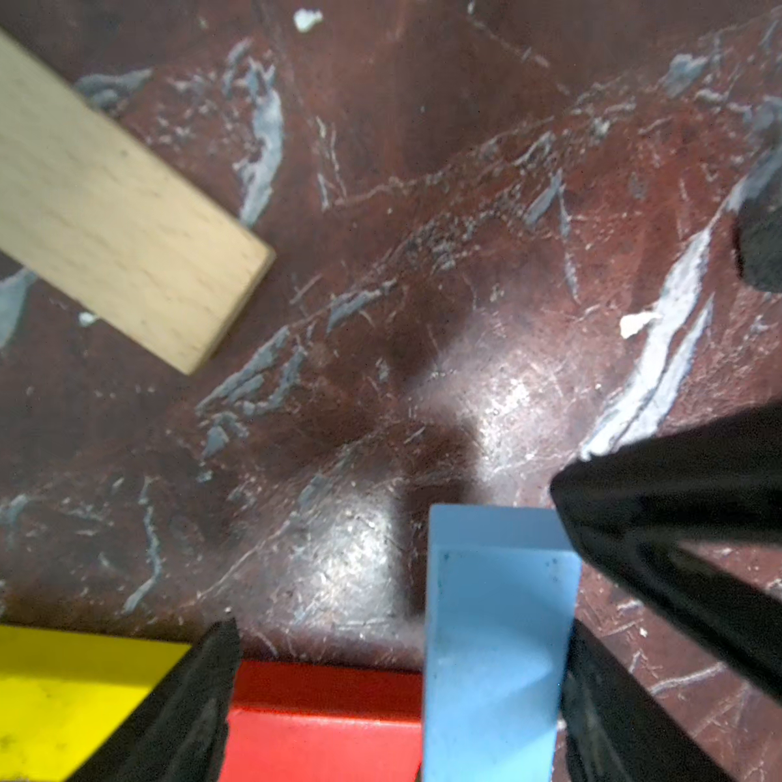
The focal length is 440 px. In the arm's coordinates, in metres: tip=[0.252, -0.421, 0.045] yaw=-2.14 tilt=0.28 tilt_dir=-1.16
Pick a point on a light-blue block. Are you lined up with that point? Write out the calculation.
Light-blue block: pixel (506, 565)
Spot straight below the gripper: (379, 557)
Offset right in the picture: about 0.020 m
Offset up in the picture: about 0.021 m
Picture right, in the arm's axes = (cos(yaw), sin(yaw)) = (cos(-2.14), sin(-2.14)) = (-0.539, -0.842)
Picture up, in the arm's axes = (-sin(yaw), cos(yaw)) = (0.842, -0.539)
Move = offset right * picture right + offset up * picture up = 0.020 * (-0.539, -0.842) + 0.021 * (0.842, -0.539) = (0.007, -0.028) m
Goal = tip + move = (0.252, -0.421) + (0.007, -0.028) = (0.259, -0.449) m
Distance to move = sqrt(0.007^2 + (-0.028)^2) = 0.029 m
Lined up (within 0.02 m)? 0.029 >= 0.02, so no
